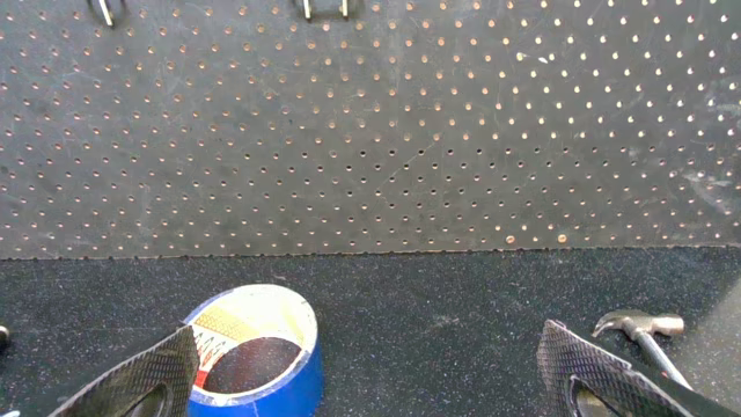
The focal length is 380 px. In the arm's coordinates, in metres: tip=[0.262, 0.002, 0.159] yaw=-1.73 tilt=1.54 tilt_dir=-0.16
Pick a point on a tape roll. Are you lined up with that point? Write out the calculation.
Tape roll: at (256, 316)
Where the gripper would land if lowered vertically: below the picture
Error right in the picture ≈ -0.090 m
Error up in the picture ≈ 0.136 m
Picture right, in the arm's axes = (cos(yaw), sin(yaw)) = (cos(-1.73), sin(-1.73)) = (-0.159, -0.987)
Picture up, in the arm's axes = (-sin(yaw), cos(yaw)) = (0.987, -0.159)
Move = error right * picture right + error up * picture up = -0.090 * (-0.159, -0.987) + 0.136 * (0.987, -0.159) = (0.149, 0.067) m
Target = tip + move = (0.262, 0.002) + (0.149, 0.067) = (0.411, 0.069) m
Distance to move = sqrt(0.149^2 + 0.067^2) = 0.163 m
Lined up (within 0.02 m)? 0.163 >= 0.02, so no
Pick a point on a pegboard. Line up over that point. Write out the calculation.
Pegboard: at (225, 127)
Where the gripper would land if lowered vertically: below the picture
Error right in the picture ≈ -0.131 m
Error up in the picture ≈ 0.252 m
Picture right, in the arm's axes = (cos(yaw), sin(yaw)) = (cos(-1.73), sin(-1.73)) = (-0.159, -0.987)
Picture up, in the arm's axes = (-sin(yaw), cos(yaw)) = (0.987, -0.159)
Move = error right * picture right + error up * picture up = -0.131 * (-0.159, -0.987) + 0.252 * (0.987, -0.159) = (0.270, 0.089) m
Target = tip + move = (0.262, 0.002) + (0.270, 0.089) = (0.532, 0.091) m
Distance to move = sqrt(0.270^2 + 0.089^2) = 0.284 m
Lined up before the move (within 0.02 m)? 0.284 >= 0.02, so no
